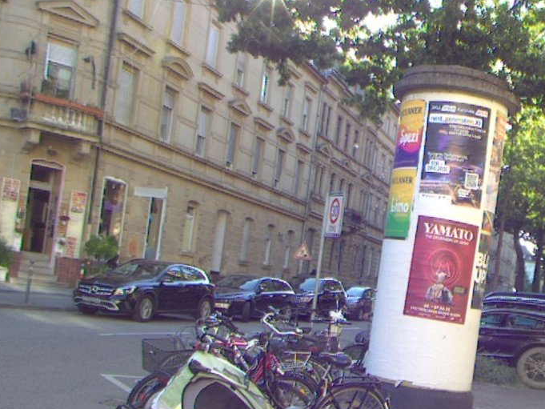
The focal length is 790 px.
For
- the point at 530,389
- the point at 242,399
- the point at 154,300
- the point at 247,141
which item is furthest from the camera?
the point at 247,141

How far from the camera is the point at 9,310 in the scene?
19.5m

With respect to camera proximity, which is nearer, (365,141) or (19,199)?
(19,199)

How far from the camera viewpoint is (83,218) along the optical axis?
27367mm

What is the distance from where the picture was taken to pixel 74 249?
89.2ft

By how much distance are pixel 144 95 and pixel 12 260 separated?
7.72 m

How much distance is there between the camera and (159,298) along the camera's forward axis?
67.5 ft

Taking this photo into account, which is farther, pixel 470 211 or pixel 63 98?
pixel 63 98

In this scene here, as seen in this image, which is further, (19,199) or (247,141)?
(247,141)

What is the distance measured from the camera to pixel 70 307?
69.9ft

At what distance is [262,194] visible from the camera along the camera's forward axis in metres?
40.5

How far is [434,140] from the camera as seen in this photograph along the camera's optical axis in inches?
382

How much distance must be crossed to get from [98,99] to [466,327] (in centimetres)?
2038

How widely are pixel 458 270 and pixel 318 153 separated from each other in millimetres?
37614

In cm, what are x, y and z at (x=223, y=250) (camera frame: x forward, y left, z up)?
(3752, 213, -212)

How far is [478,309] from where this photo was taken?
9721 millimetres

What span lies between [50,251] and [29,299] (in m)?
6.96

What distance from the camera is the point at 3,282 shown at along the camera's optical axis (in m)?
25.4

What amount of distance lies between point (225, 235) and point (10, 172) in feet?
42.1

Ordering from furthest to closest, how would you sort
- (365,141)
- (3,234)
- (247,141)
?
(365,141) → (247,141) → (3,234)

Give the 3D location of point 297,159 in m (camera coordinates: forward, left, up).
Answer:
(44.41, -1.49, 2.31)

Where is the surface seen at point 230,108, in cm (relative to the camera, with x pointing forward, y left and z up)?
(3649, 169, 398)

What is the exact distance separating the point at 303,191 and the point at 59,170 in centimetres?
2050
